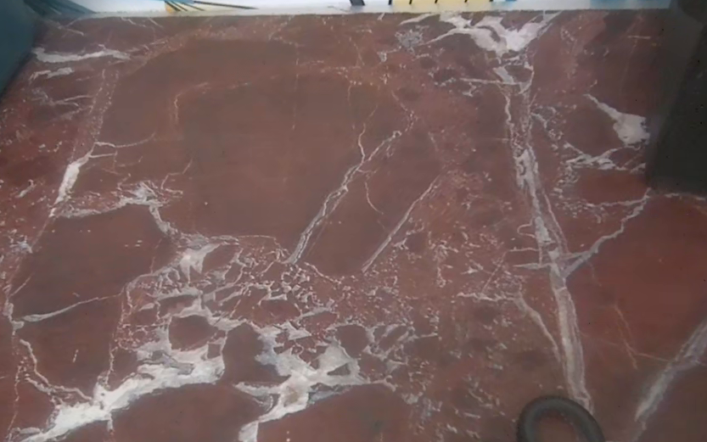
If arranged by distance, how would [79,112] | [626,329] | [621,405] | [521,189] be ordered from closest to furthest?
[621,405] → [626,329] → [521,189] → [79,112]

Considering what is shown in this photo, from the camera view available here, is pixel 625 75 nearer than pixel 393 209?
No

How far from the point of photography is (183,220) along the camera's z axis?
1.122ft

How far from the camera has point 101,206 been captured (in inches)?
14.05

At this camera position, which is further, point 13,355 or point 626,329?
point 13,355

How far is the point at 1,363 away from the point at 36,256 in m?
0.069

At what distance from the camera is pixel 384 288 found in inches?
11.77

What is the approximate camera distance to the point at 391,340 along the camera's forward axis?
0.281 metres

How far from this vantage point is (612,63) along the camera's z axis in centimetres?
37.3

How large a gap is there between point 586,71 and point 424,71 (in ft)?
0.311

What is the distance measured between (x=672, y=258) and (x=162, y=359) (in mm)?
256

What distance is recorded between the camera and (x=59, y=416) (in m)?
0.274

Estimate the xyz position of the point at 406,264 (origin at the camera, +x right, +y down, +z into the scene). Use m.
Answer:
(0.026, 0.023, 0.306)

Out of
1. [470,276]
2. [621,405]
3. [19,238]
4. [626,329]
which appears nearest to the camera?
[621,405]

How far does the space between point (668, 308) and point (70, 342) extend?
0.302 metres

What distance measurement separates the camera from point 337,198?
337mm

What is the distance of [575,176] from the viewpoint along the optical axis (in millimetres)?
327

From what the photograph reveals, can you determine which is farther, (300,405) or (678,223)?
(678,223)

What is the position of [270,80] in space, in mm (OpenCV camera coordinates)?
(-60, -88, 405)

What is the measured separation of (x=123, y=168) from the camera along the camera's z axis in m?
0.374

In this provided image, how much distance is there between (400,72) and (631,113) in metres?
0.136

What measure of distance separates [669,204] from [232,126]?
0.834 ft

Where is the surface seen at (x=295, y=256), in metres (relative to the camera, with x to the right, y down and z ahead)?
(-0.034, 0.020, 0.317)
